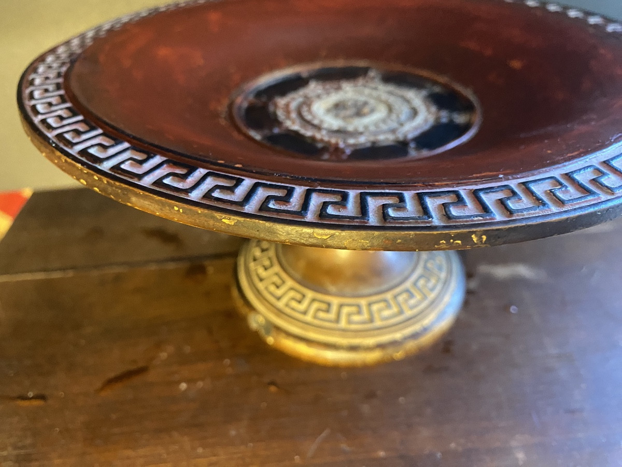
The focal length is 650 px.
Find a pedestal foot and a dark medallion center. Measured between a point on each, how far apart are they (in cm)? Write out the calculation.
Pedestal foot: at (348, 300), depth: about 24.3 cm
Dark medallion center: at (357, 113), depth: about 26.1 cm
Difference across the image: about 7.4 cm
Depth difference = 26.1 - 24.3 = 1.8 cm
Distance = sqrt(difference across the image^2 + depth difference^2) = sqrt(7.4^2 + 1.8^2) = 7.6 cm
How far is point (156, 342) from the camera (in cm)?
24.2
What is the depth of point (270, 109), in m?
0.263
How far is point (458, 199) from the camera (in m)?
0.163
